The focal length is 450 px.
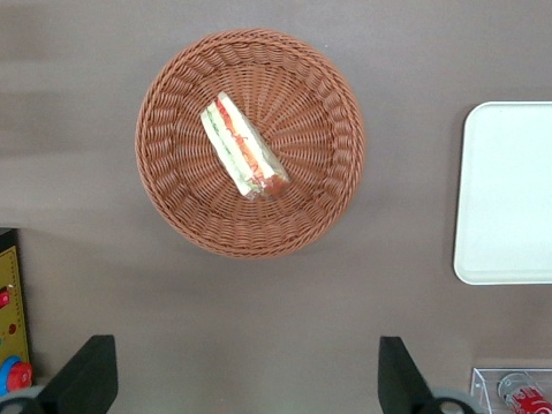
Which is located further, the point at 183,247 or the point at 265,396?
the point at 265,396

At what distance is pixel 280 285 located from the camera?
67.4 cm

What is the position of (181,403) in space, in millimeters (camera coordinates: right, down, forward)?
(-152, 316, 726)

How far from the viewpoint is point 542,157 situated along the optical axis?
61.8cm

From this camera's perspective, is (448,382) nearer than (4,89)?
No

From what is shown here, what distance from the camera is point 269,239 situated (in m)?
0.617

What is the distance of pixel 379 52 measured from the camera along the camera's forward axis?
592mm

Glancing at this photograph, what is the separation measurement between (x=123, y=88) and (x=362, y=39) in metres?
0.329

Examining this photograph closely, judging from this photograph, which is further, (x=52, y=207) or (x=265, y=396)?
(x=265, y=396)

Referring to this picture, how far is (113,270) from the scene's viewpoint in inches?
26.53

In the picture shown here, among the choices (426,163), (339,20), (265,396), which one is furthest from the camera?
(265,396)

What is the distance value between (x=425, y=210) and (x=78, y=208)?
50.2cm

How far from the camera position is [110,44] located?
23.52 inches

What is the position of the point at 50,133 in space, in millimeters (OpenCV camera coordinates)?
(-316, -103, 627)

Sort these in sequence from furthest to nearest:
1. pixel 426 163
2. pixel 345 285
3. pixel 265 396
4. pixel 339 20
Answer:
pixel 265 396, pixel 345 285, pixel 426 163, pixel 339 20

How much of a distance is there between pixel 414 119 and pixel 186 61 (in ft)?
1.028

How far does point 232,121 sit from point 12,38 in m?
0.327

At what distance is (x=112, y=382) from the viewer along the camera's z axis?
0.481 ft

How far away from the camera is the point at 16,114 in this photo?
0.622 metres

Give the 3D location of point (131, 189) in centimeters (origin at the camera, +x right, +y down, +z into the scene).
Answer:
(-20.6, -2.5, 64.4)

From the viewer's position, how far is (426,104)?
23.87 inches

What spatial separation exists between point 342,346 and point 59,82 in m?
0.563

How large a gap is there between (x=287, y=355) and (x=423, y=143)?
0.381 meters
